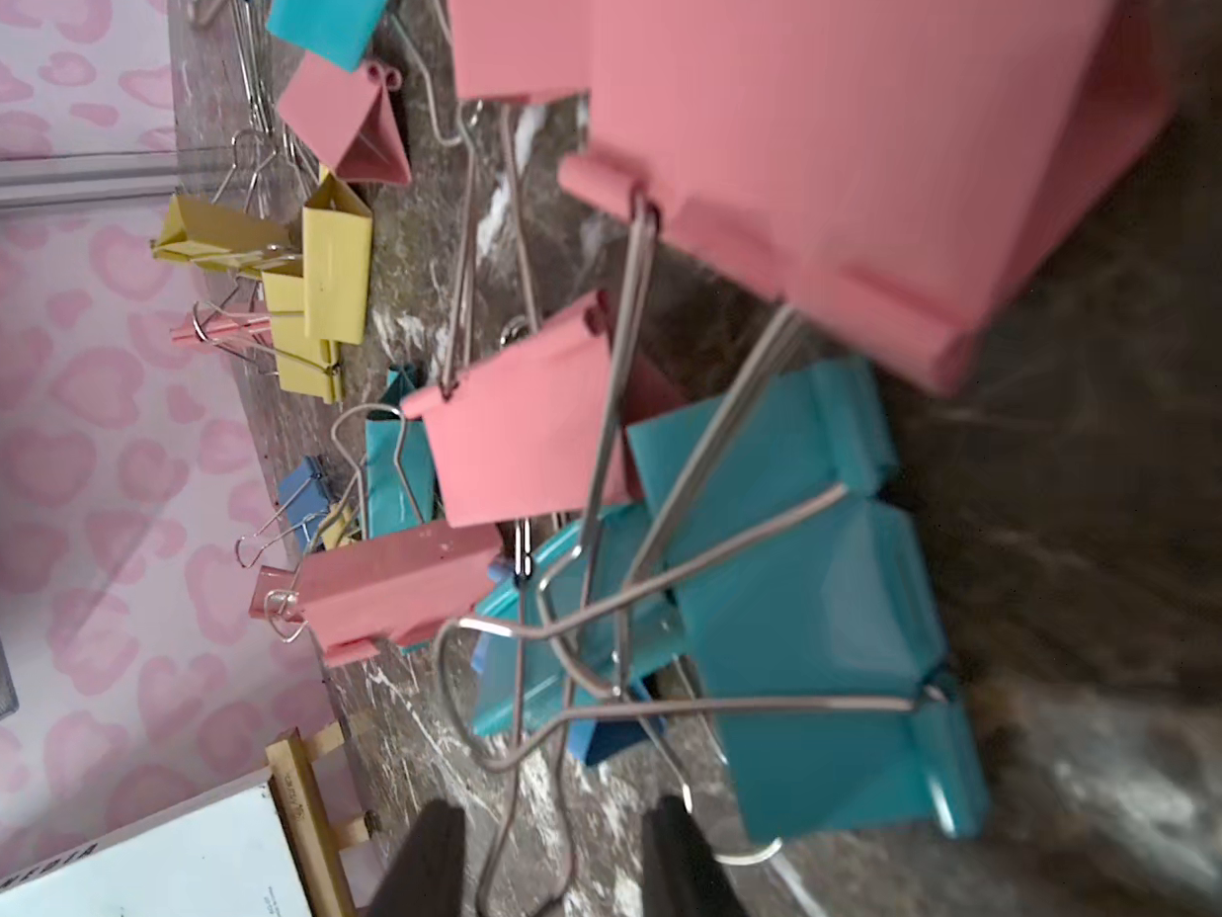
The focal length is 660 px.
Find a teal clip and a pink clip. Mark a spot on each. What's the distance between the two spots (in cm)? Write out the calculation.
Teal clip: at (815, 616), depth ≈ 7.6 cm
Pink clip: at (874, 146), depth ≈ 5.2 cm
Difference in the image plane ≈ 4.0 cm
Depth difference = 7.6 - 5.2 = 2.4 cm
Distance = sqrt(difference in the image plane^2 + depth difference^2) = sqrt(4.0^2 + 2.4^2) = 4.7 cm
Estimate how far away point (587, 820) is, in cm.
18.0
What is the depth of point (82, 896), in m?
0.497
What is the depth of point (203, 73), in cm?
37.6
